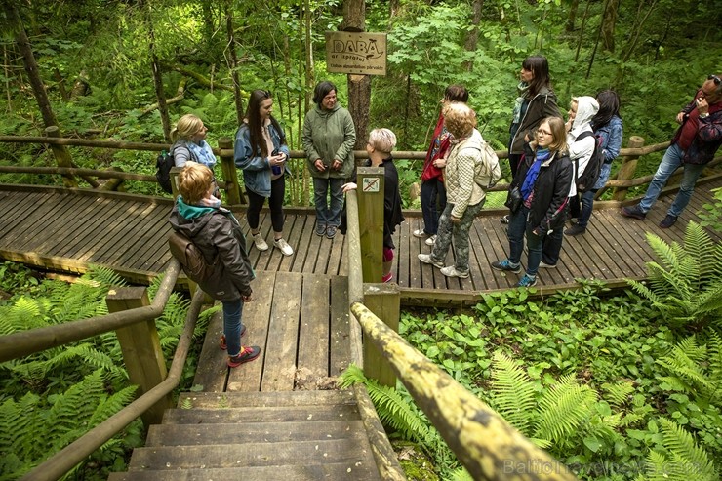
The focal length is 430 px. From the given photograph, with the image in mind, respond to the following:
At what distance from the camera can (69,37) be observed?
11219mm

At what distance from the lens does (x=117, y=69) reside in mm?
5809

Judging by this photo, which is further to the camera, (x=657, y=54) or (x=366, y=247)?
(x=657, y=54)

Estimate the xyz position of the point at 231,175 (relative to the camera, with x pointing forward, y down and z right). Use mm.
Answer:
(6102, -931, -1841)

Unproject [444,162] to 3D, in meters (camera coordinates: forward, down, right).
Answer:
(4.78, -0.87, 0.93)

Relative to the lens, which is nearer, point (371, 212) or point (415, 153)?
point (371, 212)

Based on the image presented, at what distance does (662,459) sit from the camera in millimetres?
2762

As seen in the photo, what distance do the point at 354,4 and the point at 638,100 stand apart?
7.86m

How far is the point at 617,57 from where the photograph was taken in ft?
33.2

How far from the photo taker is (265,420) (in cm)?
285

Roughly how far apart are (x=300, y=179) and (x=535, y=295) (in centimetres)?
572

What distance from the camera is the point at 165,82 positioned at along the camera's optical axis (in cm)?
1234

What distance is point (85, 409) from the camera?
283 centimetres

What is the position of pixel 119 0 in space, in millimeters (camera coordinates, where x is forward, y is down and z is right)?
(6609, -3703, -3726)

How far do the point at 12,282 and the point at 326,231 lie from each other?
446 cm

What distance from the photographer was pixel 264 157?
4.79 meters

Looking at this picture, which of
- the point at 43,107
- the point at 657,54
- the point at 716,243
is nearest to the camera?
the point at 716,243

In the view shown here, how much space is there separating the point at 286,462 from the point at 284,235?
3922mm

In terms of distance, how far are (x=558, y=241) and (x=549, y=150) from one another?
1.51 metres

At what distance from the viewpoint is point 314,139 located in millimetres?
5238

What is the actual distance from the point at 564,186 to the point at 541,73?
152 centimetres

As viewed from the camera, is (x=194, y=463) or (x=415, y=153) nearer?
(x=194, y=463)

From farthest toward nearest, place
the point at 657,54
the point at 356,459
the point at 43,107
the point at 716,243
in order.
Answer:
the point at 657,54 → the point at 43,107 → the point at 716,243 → the point at 356,459
